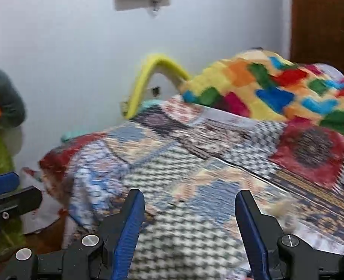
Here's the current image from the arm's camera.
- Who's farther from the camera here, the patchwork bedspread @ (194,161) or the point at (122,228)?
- The patchwork bedspread @ (194,161) is deeper.
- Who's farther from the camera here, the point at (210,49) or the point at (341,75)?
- The point at (210,49) is deeper.
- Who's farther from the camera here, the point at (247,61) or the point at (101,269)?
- The point at (247,61) is deeper.
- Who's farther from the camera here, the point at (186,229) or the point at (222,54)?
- The point at (222,54) is deeper.
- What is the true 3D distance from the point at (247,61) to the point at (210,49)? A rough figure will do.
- My estimate is 97cm.
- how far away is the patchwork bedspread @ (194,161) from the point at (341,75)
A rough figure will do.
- That's roughly 112cm.
